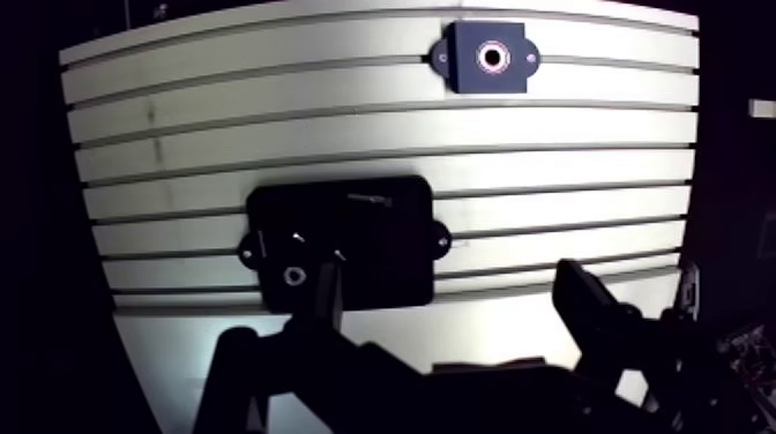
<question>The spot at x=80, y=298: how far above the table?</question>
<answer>Around 1.6 centimeters.</answer>
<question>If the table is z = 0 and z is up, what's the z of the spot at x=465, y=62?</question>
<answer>Around 2.4 centimeters.</answer>
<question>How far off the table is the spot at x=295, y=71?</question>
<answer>Around 0.0 centimeters.</answer>
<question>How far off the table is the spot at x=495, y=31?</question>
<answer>Around 2.3 centimeters.</answer>
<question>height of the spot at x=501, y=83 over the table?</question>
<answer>Around 2.5 centimeters.</answer>
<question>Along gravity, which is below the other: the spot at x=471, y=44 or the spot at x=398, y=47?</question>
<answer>The spot at x=398, y=47.</answer>
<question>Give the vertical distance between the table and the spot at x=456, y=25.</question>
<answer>Around 2.3 centimeters.</answer>
